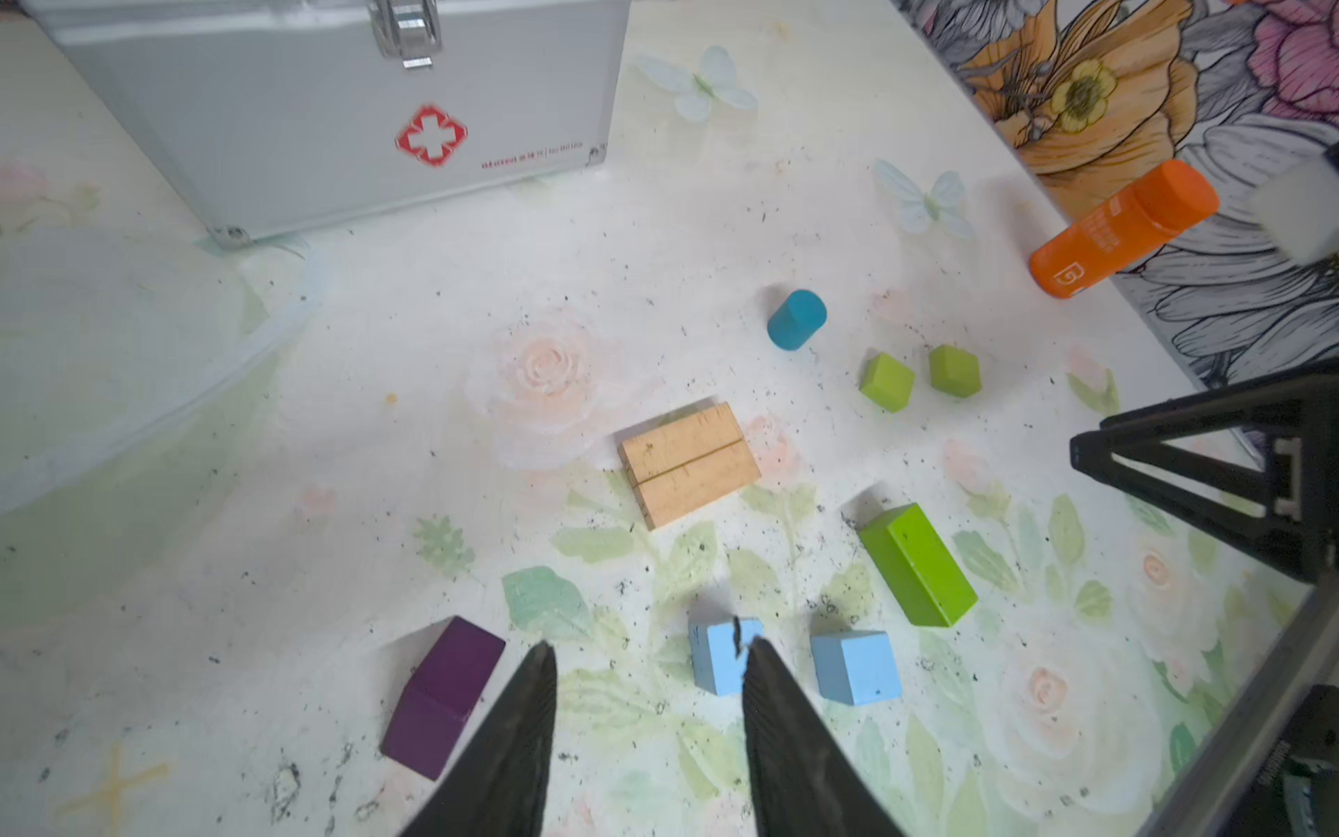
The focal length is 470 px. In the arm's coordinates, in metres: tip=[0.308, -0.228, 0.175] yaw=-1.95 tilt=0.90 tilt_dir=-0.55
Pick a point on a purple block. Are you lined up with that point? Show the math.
Purple block: at (443, 690)
Where the gripper would land if lowered straight down: (580, 646)
Offset right in the picture ≈ -0.059 m
Offset up in the picture ≈ -0.014 m
Picture right, in the arm's axes = (cos(yaw), sin(yaw)) = (cos(-1.95), sin(-1.95)) = (-0.370, -0.929)
Picture up, in the arm's axes = (-sin(yaw), cos(yaw)) = (0.929, -0.370)
Move = offset right × picture right + offset up × picture up = -0.059 × (-0.370, -0.929) + (-0.014) × (0.929, -0.370) = (0.009, 0.060) m
Target = tip + move = (0.308, -0.228) + (0.009, 0.060) = (0.317, -0.168) m
Distance to move = √(0.009² + 0.060²) = 0.061 m
Lined up (within 0.02 m)? 0.061 ≥ 0.02, so no
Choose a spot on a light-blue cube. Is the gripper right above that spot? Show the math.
Light-blue cube: at (853, 658)
Where the gripper would land if lowered straight down: (580, 646)
Offset right in the picture ≈ 0.139 m
Offset up in the picture ≈ -0.006 m
Picture right, in the arm's axes = (cos(yaw), sin(yaw)) = (cos(-1.95), sin(-1.95)) = (-0.370, -0.929)
Picture up, in the arm's axes = (-sin(yaw), cos(yaw)) = (0.929, -0.370)
Move = offset right × picture right + offset up × picture up = 0.139 × (-0.370, -0.929) + (-0.006) × (0.929, -0.370) = (-0.057, -0.127) m
Target = tip + move = (0.308, -0.228) + (-0.057, -0.127) = (0.251, -0.355) m
Distance to move = √((-0.057)² + (-0.127)²) = 0.139 m
Lined up (within 0.02 m)? 0.139 ≥ 0.02, so no
